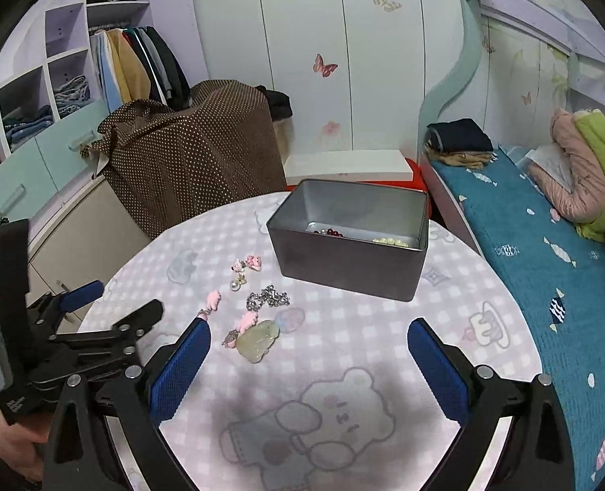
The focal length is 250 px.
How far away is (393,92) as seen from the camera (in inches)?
40.82

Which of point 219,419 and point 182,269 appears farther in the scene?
point 182,269

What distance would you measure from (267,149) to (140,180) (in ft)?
1.631

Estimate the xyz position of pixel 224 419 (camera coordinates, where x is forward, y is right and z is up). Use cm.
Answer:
(15.8, -6.5, -14.2)

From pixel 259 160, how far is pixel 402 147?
0.840m

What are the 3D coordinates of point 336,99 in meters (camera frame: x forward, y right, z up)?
(1.123, 0.174, 0.764)

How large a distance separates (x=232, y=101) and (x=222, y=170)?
0.952 ft

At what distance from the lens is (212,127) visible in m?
0.618

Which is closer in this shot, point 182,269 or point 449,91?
point 182,269

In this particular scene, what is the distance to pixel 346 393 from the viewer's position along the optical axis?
0.540 ft

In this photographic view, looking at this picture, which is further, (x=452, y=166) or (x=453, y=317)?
(x=452, y=166)

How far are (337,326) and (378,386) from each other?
0.222 ft

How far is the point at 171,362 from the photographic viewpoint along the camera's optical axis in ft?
0.239

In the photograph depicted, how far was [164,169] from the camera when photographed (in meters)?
0.654

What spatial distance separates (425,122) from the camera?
1086 mm

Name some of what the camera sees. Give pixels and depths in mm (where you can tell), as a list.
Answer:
- pale green pendant (259, 336): 208 mm
- round desk (389, 351): 185 mm
- bed (549, 251)
- dark red bracelet (329, 232)
- grey tin box (349, 247): 200 mm
- pearl earring (234, 285): 263 mm

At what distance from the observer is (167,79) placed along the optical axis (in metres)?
0.866

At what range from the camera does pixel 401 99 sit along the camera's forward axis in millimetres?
1055
